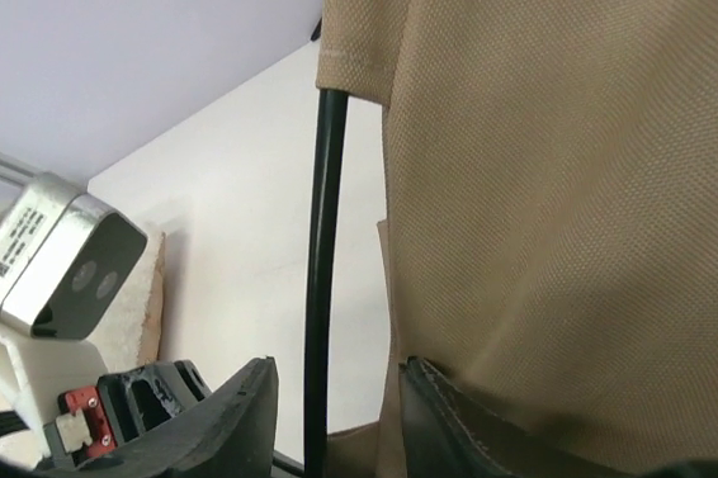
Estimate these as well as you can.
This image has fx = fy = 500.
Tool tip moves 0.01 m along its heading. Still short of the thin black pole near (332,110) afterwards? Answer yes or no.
Yes.

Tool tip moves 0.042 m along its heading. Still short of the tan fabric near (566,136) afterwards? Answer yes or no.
No.

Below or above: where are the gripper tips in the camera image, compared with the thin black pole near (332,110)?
Below.

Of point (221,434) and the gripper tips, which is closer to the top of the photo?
The gripper tips.

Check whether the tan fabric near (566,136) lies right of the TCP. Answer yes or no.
Yes.

